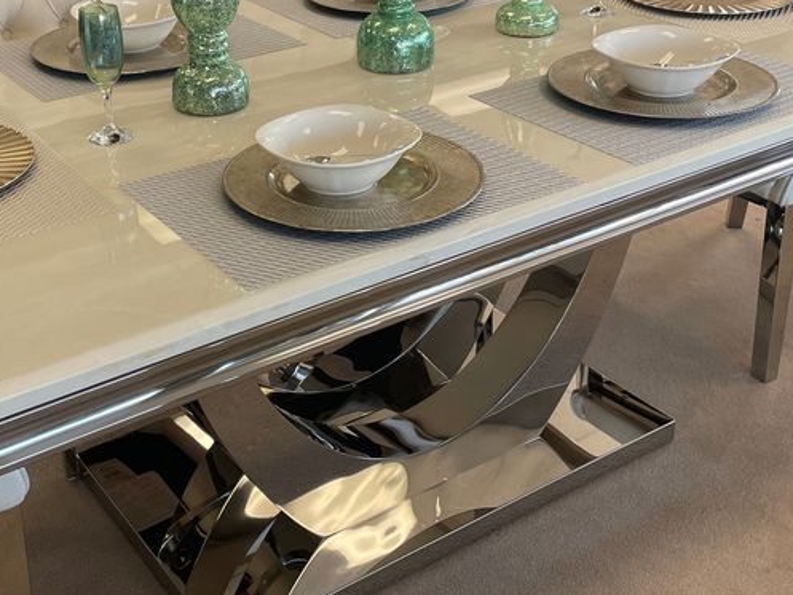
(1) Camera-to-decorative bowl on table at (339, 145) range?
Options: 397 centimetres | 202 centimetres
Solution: 202 centimetres
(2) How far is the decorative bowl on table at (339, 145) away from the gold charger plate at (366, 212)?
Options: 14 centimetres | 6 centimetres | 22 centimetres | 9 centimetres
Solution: 14 centimetres
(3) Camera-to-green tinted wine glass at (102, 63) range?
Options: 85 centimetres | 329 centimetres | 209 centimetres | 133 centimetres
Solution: 209 centimetres
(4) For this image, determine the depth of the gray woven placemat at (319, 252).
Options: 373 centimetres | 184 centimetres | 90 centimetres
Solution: 184 centimetres
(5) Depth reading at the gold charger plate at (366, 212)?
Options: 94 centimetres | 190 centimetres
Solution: 190 centimetres
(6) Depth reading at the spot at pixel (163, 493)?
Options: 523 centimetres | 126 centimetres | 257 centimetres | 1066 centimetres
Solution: 257 centimetres
